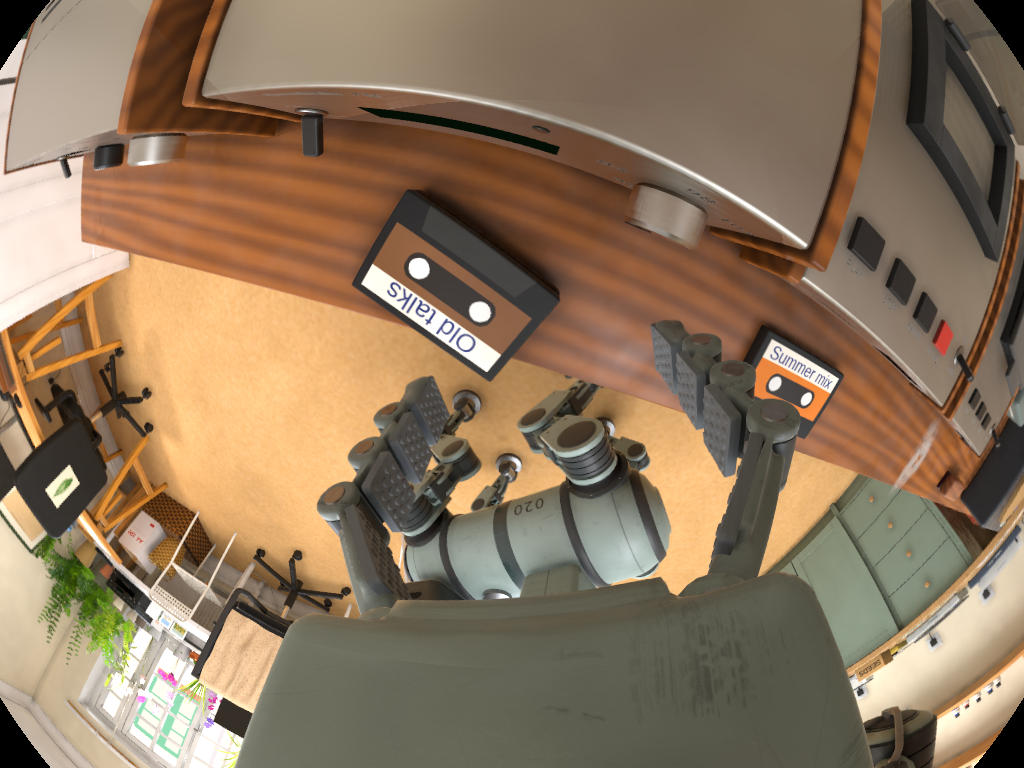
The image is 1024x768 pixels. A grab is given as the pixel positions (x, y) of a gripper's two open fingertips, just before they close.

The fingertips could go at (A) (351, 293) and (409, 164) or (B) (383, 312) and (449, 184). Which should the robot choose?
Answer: B

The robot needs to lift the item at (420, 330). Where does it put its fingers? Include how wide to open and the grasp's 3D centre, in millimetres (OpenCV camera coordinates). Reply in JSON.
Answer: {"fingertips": [[418, 337], [502, 221]], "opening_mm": 87, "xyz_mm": [-31, -58, 200]}

